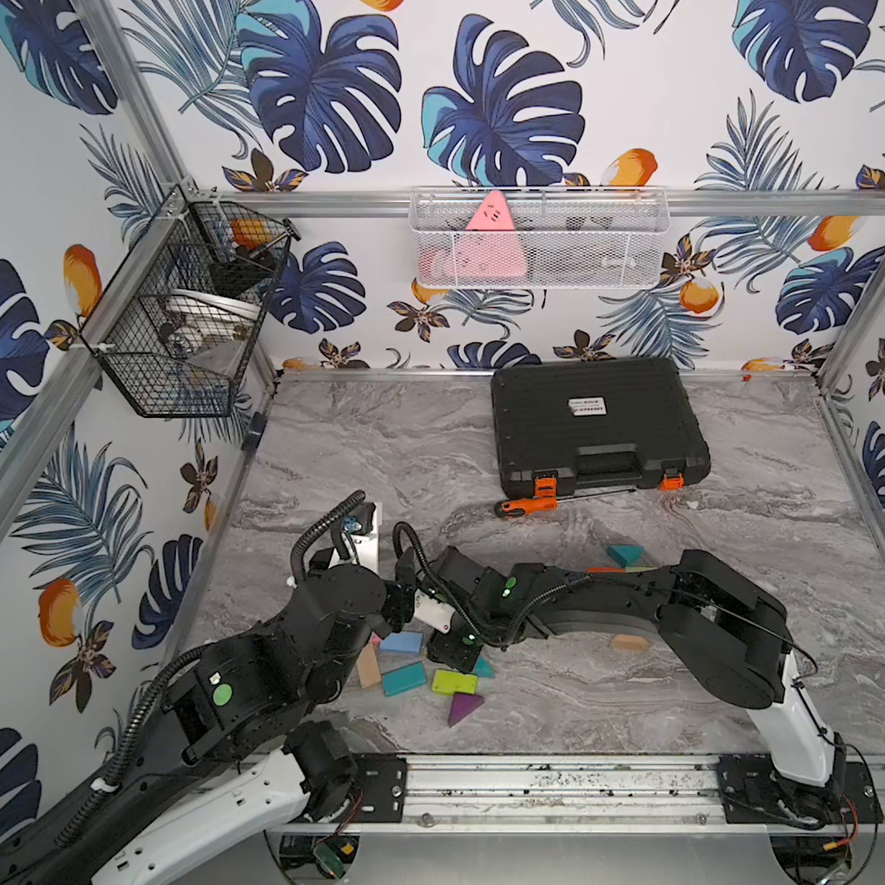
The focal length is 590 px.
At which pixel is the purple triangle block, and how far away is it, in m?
(462, 704), 0.816 m
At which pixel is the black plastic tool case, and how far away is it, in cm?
(567, 424), 108.5 cm
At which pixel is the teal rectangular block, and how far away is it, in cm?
(405, 678), 84.7 cm
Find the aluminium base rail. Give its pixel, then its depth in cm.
(445, 792), 77.2 cm
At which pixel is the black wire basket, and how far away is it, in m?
(172, 334), 0.849 m
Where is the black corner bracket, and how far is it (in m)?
(260, 419), 1.163 m
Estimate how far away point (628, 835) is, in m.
0.732
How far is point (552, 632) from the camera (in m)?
0.648
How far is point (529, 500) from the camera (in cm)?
102.6
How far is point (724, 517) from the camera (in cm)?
102.8
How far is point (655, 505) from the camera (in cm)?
104.4
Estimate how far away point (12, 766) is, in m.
0.623
